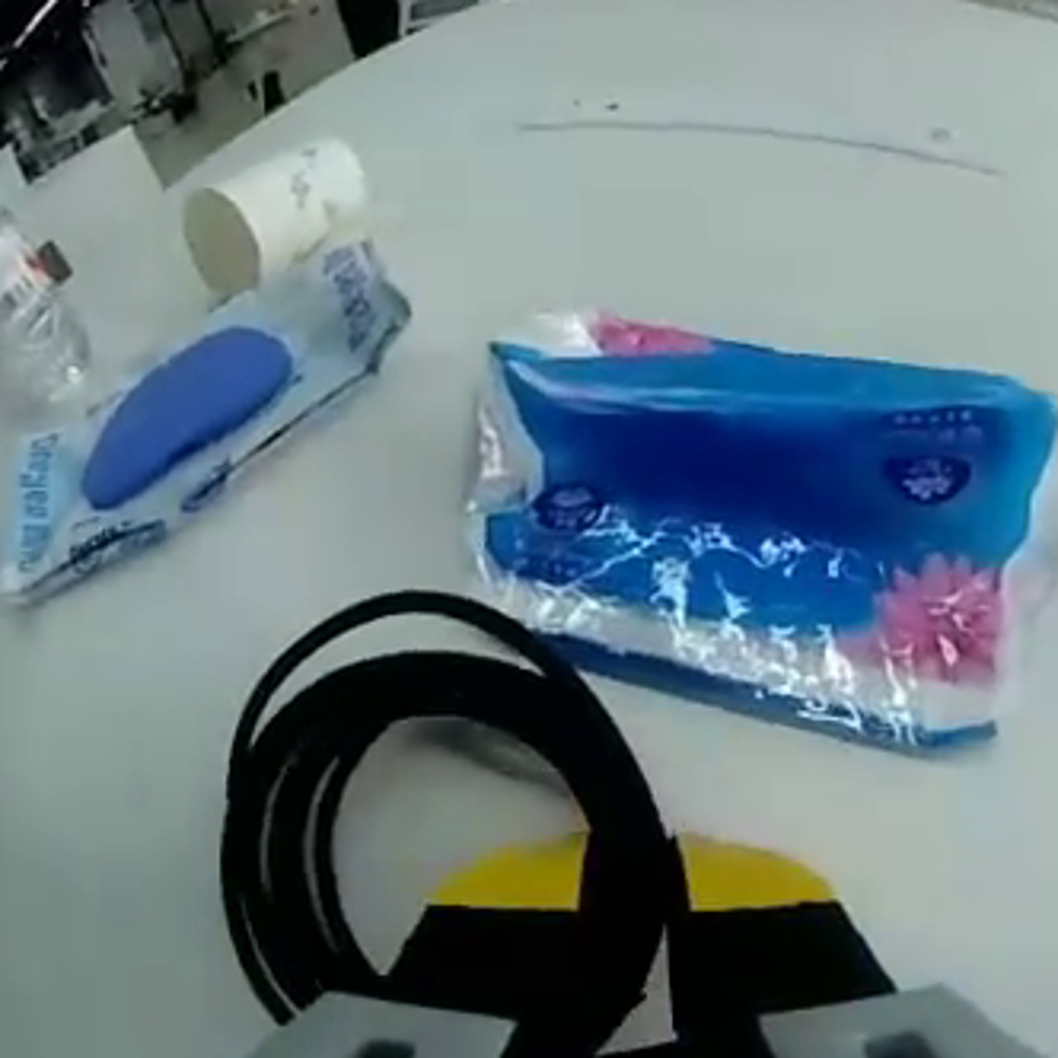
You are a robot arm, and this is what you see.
For the blue wipes pack at [807, 536], the width is 8 cm.
Straight-line distance, the white paper cup at [250, 224] to the blue wipes pack at [807, 536]: 27 cm.
